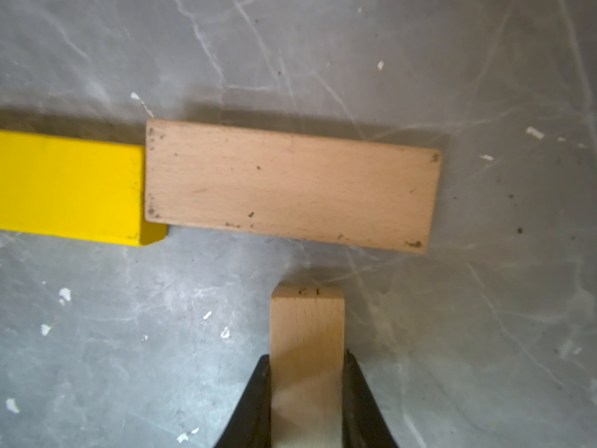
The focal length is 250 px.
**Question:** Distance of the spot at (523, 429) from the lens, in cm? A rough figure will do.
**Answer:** The camera is 10 centimeters from the spot at (523, 429).

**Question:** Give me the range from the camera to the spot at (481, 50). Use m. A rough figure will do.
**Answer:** 0.09 meters, roughly.

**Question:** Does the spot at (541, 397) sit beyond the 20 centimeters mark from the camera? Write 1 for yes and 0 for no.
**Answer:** 0

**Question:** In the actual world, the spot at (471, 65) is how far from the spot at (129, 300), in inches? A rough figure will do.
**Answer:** That's roughly 6 inches.

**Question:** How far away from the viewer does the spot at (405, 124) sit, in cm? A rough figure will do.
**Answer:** The camera is 9 centimeters from the spot at (405, 124).

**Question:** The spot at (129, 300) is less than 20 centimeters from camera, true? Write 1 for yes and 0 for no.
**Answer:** 1

